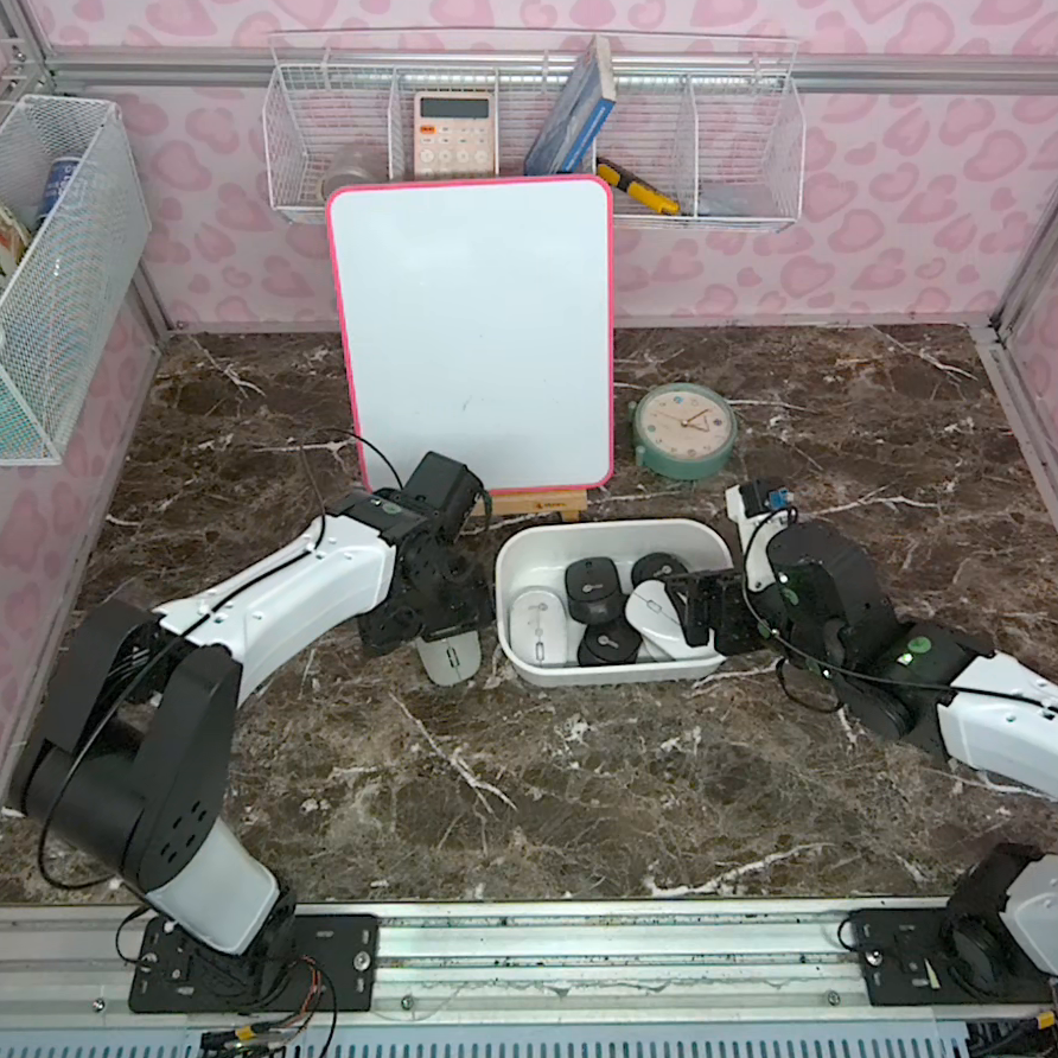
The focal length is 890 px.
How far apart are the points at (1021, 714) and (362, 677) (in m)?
0.61
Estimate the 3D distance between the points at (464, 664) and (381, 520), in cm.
30.3
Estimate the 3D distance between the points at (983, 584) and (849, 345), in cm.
36.9
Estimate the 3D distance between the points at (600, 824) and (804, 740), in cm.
21.6
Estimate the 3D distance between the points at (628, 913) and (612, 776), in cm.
11.5
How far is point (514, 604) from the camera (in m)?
0.94
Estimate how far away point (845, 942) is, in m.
0.74
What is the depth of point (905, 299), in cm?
124.9
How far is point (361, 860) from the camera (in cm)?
80.5
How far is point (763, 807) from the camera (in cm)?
83.2
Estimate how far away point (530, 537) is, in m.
0.94
